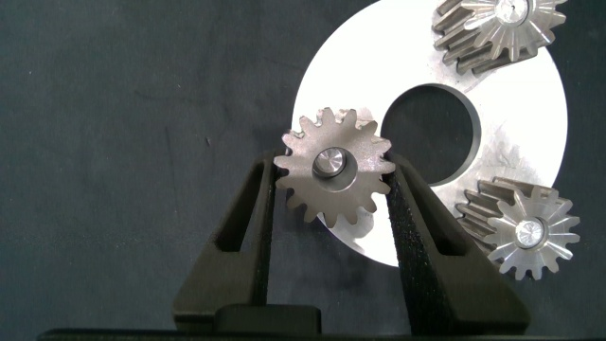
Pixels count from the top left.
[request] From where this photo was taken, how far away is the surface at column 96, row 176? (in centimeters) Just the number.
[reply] 16
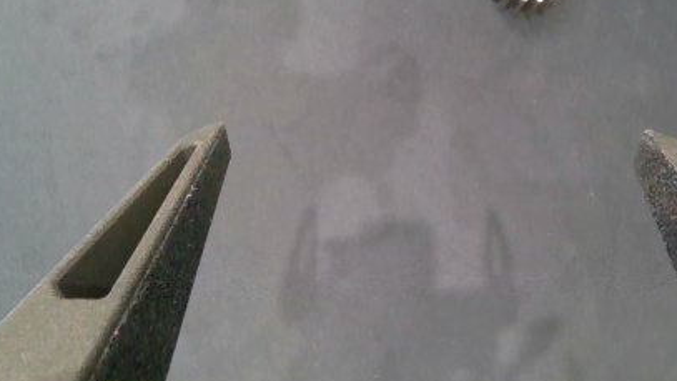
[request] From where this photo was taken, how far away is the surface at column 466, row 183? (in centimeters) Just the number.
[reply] 31
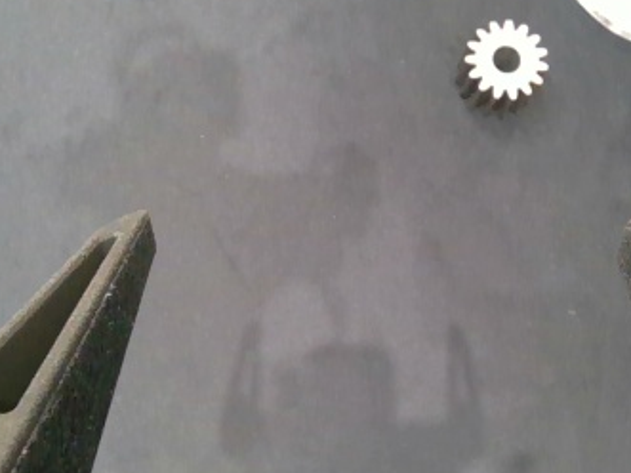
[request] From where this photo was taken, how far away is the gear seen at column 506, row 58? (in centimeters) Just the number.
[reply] 32
